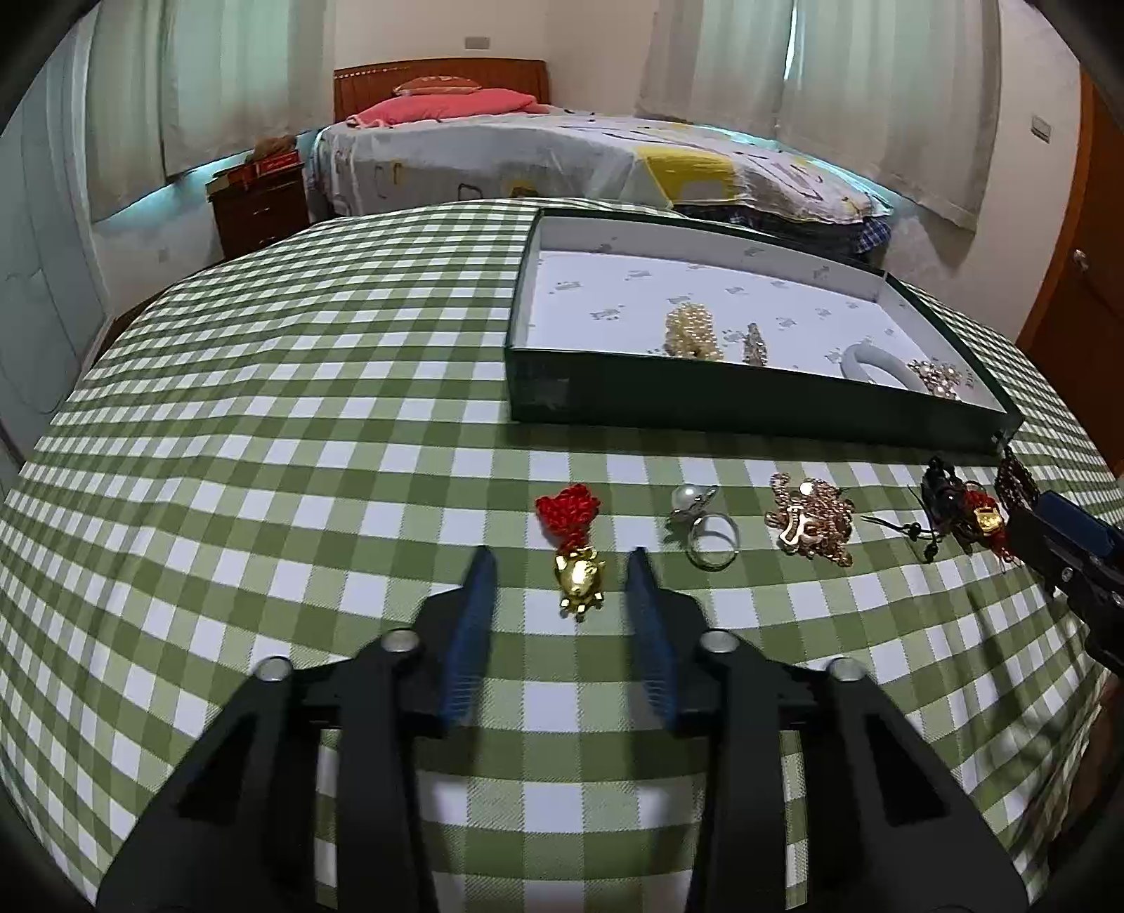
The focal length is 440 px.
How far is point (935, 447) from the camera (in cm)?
18.2
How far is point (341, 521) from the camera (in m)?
0.14
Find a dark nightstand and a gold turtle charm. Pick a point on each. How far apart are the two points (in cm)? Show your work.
Dark nightstand: pixel (259, 213), depth: about 135.8 cm
Gold turtle charm: pixel (579, 569), depth: about 12.8 cm
Gap in the image plane: about 174.9 cm
Depth gap = 135.8 - 12.8 = 123.0 cm
Distance = sqrt(gap in the image plane^2 + depth gap^2) = sqrt(174.9^2 + 123.0^2) = 213.8 cm
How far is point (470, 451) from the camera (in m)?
0.17
